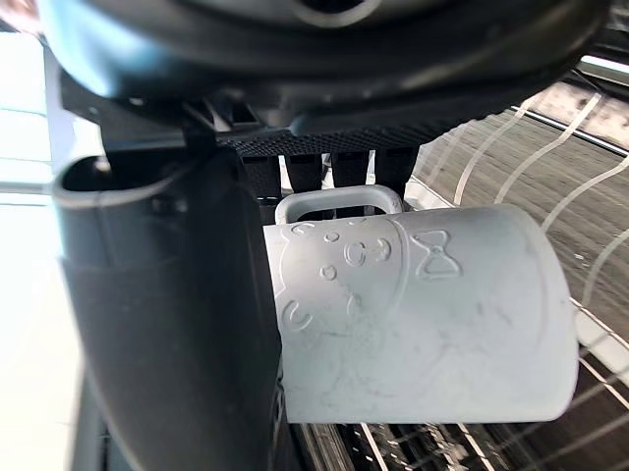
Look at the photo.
- please estimate depth for pixel (x=388, y=405)
[mm] Roughly is fine.
= 72
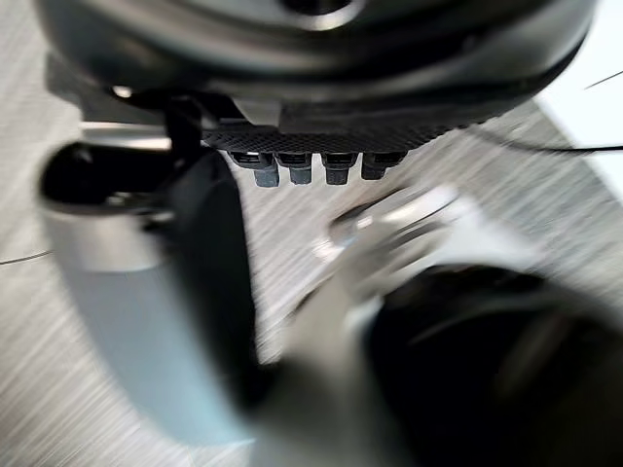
- please estimate depth for pixel (x=69, y=434)
[mm] Roughly is fine.
= 771
